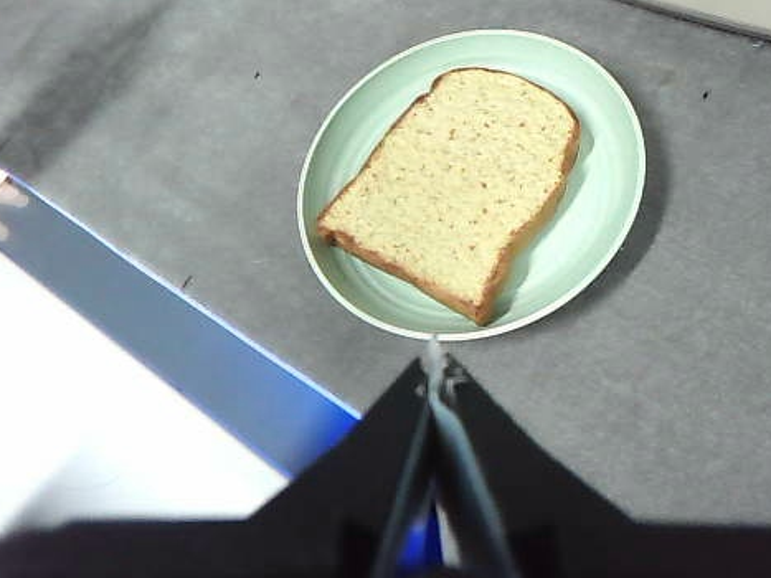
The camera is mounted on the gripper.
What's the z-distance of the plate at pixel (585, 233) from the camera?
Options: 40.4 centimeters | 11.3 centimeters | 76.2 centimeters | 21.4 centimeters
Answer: 40.4 centimeters
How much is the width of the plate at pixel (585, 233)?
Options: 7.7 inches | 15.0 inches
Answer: 7.7 inches
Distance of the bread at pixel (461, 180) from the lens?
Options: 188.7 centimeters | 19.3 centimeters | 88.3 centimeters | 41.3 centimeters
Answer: 41.3 centimeters
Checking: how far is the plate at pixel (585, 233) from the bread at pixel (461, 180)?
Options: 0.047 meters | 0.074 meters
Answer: 0.074 meters
